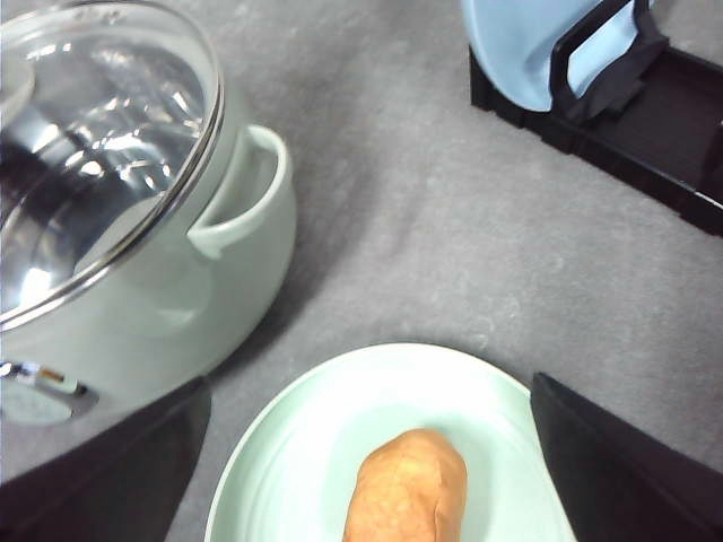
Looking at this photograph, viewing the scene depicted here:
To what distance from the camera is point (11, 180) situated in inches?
14.62

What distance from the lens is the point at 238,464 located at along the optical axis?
283 millimetres

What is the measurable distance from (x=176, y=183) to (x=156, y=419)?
0.165m

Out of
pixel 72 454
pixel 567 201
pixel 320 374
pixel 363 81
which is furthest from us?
pixel 363 81

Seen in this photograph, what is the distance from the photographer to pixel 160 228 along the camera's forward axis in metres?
0.235

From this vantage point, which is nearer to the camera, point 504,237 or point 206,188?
point 206,188

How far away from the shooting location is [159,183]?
39.0 centimetres

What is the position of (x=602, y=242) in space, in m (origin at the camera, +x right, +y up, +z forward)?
(0.151, 0.018, 0.335)

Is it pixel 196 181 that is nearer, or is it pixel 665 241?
pixel 196 181

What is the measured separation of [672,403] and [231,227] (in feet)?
0.826

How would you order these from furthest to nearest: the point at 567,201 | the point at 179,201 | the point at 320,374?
1. the point at 567,201
2. the point at 320,374
3. the point at 179,201

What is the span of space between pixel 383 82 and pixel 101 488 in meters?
0.422

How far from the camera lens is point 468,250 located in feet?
1.150

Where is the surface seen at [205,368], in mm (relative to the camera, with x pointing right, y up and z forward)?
(-100, -59, 307)

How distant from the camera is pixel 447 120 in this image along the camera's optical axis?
1.357 ft

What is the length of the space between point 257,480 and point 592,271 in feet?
0.785

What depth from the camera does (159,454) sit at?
98 millimetres

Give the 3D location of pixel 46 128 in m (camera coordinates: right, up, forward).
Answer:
(-0.231, 0.101, 0.365)

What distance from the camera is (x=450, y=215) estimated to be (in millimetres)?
368

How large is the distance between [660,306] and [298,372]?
225mm

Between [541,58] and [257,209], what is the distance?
9.45 inches

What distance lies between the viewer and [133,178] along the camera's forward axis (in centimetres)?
39.3

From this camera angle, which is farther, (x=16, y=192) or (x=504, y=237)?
(x=16, y=192)
